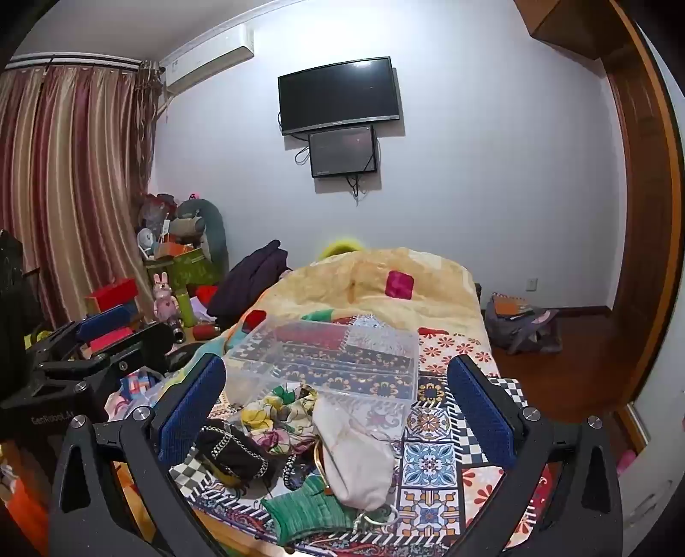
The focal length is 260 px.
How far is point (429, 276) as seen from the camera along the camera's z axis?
2.655 ft

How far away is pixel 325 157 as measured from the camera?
144.5 centimetres

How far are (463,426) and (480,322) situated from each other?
47.2cm

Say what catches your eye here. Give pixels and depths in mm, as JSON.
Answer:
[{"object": "patterned bed", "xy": [445, 428], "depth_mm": 289}]

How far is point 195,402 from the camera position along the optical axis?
81mm

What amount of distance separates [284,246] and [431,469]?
1.702m

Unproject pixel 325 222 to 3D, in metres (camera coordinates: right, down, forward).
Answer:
(-0.060, -0.398, 1.673)

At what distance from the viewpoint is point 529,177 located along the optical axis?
1212 millimetres

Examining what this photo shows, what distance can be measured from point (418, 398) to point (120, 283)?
135.0cm

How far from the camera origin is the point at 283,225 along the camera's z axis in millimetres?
1752

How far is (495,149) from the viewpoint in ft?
4.013

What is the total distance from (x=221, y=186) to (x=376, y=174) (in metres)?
1.129

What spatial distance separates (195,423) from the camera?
0.078 metres

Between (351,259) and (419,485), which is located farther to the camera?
(351,259)

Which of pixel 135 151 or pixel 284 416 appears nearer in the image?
pixel 284 416

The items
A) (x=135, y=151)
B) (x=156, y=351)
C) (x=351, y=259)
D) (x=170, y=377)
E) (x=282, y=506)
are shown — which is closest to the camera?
(x=156, y=351)

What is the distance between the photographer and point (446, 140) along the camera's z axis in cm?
129.4

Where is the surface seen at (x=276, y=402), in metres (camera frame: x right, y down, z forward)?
(-0.063, 0.128, 0.261)
